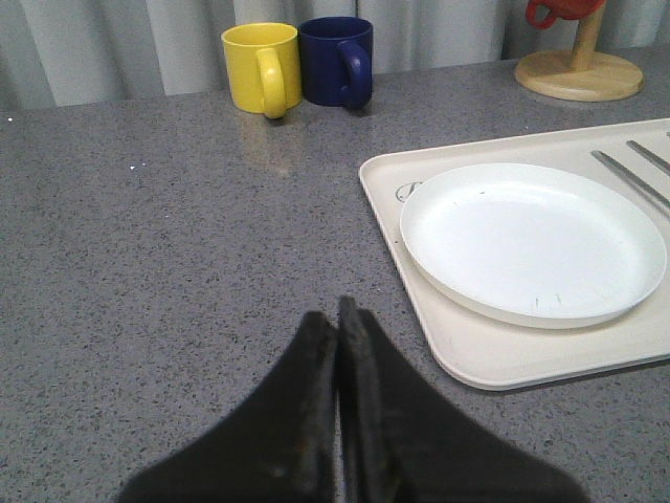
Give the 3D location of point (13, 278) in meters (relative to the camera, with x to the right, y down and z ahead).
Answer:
(-0.248, 0.038, 0.398)

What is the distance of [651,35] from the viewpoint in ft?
2.463

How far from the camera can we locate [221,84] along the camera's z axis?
0.695 m

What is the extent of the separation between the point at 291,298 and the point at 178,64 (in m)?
0.424

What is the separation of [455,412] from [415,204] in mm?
365

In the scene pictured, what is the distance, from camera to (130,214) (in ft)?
1.510

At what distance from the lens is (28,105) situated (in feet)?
2.238

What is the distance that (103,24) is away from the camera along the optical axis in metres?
0.636

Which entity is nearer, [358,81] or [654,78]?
[358,81]

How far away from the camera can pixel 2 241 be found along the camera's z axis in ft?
1.426

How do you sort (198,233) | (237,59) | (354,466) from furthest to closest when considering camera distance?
(237,59), (198,233), (354,466)

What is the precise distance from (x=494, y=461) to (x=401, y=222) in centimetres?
34.1

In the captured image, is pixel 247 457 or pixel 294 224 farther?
pixel 294 224

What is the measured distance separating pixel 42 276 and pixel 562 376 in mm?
374

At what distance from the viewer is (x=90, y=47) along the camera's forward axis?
0.637m

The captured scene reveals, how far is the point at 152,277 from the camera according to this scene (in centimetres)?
39.1

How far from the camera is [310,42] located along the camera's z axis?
0.590 metres

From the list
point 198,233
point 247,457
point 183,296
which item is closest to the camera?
point 247,457

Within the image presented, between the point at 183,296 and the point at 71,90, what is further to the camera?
the point at 71,90

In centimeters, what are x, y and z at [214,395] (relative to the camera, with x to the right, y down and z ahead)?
(-7.2, 9.9, 30.6)

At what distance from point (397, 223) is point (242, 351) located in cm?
17.2

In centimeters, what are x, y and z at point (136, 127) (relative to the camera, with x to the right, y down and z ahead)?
(-23.3, -11.8, 60.4)

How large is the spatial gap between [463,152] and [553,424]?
0.974ft
